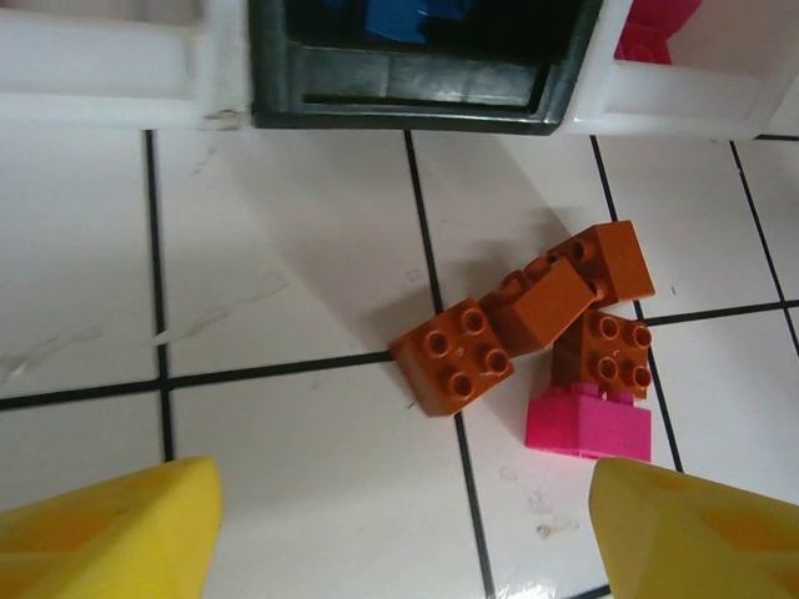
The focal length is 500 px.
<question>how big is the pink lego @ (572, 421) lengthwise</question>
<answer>Approximately 0.043 m</answer>
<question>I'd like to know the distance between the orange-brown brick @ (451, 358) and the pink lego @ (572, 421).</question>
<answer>Approximately 0.047 m</answer>
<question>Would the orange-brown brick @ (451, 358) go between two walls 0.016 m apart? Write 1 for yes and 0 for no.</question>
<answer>0</answer>
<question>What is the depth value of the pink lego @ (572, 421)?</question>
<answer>Approximately 0.170 m</answer>
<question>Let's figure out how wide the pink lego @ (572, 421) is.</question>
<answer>Approximately 0.025 m</answer>
